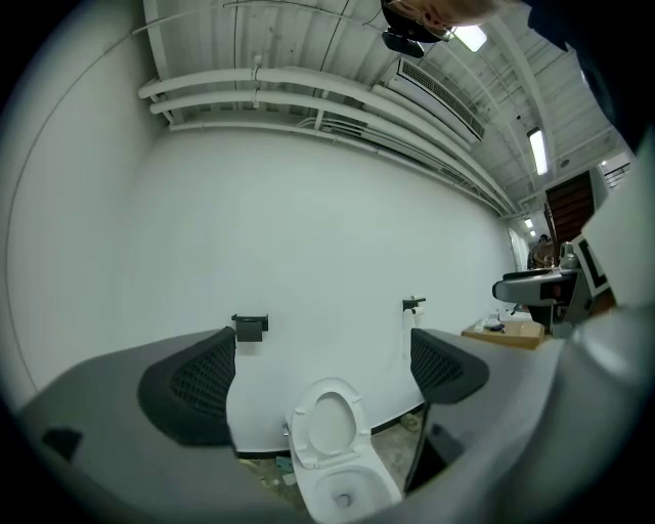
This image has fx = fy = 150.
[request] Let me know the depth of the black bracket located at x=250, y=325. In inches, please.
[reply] 26.5 inches
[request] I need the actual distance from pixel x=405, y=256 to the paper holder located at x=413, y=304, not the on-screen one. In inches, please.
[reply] 15.4 inches
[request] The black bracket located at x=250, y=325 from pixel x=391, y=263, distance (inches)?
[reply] 40.2 inches
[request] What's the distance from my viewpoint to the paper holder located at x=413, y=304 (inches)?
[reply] 40.4 inches
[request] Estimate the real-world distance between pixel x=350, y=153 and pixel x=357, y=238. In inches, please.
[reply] 33.7 inches
